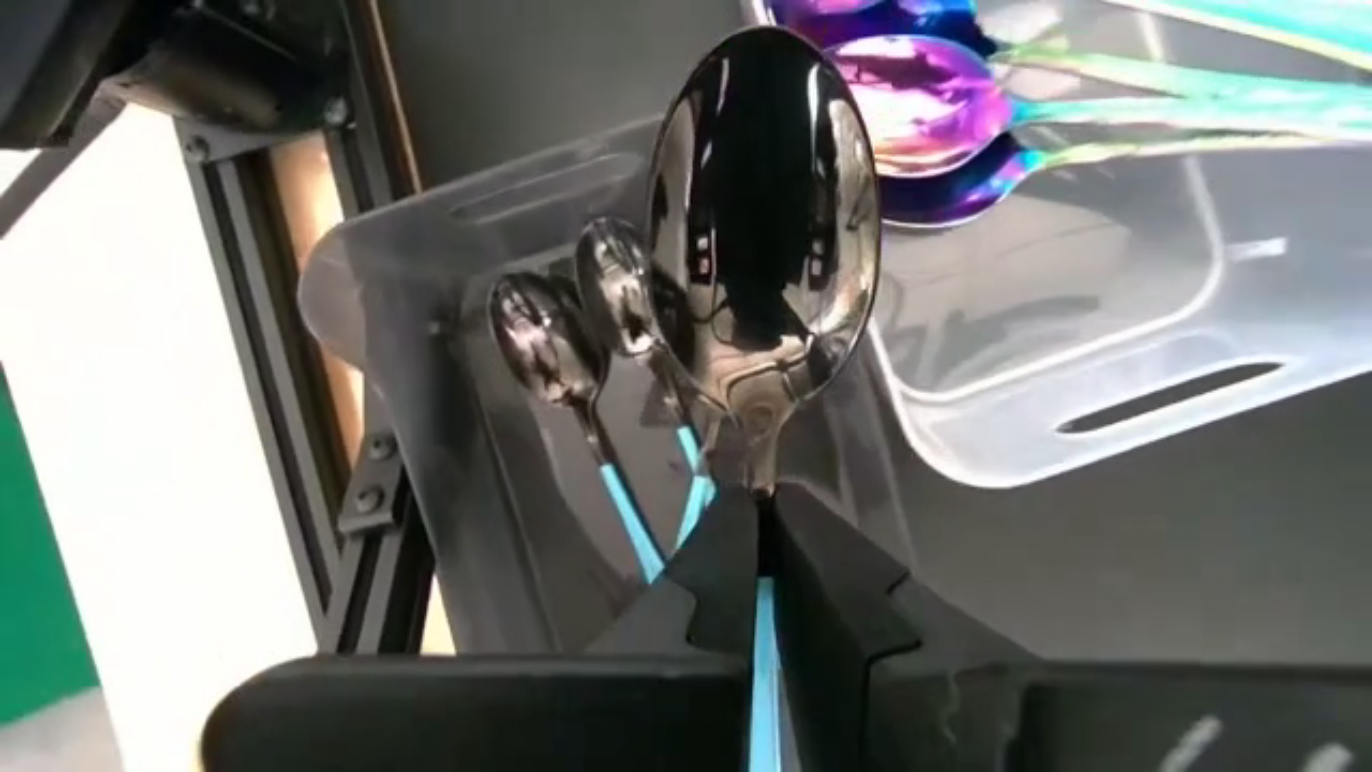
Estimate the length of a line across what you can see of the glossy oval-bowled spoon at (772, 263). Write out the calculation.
Physical size ≈ 3.3 cm
Opposite edges: (654, 263), (877, 263)
Size in the image = 877 − 654 = 223 px
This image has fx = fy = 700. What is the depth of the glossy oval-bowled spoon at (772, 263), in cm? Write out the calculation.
Depth = focal length × physical size / size in the image = 700 × 3.3 / 223 = 10.4 cm
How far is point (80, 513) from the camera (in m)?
0.29
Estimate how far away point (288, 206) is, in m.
0.26
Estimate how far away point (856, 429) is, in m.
0.26
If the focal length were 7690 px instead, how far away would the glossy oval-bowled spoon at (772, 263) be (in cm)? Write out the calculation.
Depth = focal length × physical size / size in the image = 7690 × 3.3 / 223 = 113.8 cm
